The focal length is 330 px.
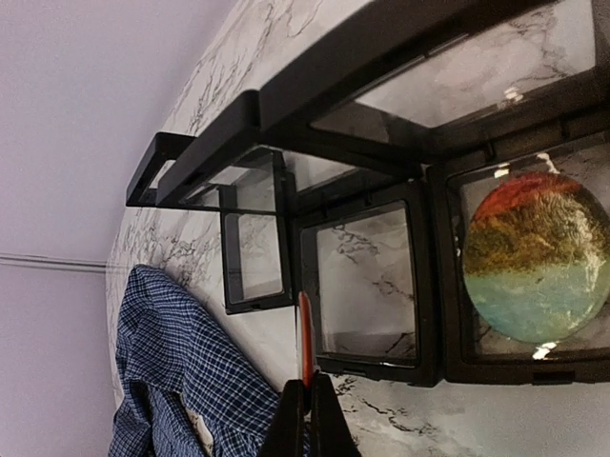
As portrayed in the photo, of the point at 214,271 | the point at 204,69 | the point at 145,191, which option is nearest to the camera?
the point at 145,191

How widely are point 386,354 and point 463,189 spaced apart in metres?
0.067

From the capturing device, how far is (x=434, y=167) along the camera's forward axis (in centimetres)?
9.8

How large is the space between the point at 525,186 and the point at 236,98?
74 millimetres

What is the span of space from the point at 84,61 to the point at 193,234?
11.05 inches

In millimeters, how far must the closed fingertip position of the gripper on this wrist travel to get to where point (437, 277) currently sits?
56

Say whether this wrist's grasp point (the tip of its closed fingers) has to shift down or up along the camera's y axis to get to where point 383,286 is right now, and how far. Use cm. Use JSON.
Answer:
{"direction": "up", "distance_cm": 2.9}

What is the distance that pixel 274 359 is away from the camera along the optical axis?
17.0 centimetres

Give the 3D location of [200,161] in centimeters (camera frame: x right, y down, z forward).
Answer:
(-2.5, -1.7, 8.1)

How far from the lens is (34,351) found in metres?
0.677

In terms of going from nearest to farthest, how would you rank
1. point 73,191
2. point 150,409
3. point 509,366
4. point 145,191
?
point 509,366
point 145,191
point 150,409
point 73,191

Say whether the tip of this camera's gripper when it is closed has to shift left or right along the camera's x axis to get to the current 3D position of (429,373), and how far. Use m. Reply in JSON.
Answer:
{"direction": "right", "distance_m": 0.041}

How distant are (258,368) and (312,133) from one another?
0.519 ft

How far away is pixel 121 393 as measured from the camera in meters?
0.622

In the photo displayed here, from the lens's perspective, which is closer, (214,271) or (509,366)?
(509,366)

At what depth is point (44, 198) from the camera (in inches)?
21.43

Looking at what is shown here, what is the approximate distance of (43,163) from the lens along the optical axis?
0.456 m

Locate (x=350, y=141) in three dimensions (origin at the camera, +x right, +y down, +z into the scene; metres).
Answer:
(0.012, -0.019, 0.073)

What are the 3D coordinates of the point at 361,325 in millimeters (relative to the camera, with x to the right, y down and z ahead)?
(26, 40, 126)

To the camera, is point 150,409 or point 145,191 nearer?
point 145,191

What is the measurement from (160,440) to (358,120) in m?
0.427

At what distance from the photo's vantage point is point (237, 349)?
19.4 centimetres

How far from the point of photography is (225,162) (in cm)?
7.8

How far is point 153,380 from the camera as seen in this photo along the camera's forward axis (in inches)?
10.29

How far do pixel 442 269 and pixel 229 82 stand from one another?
9.25 inches

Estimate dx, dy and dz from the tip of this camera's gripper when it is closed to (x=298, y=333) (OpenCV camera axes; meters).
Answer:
(0.000, 0.001, 0.062)

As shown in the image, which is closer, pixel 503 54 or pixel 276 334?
pixel 503 54
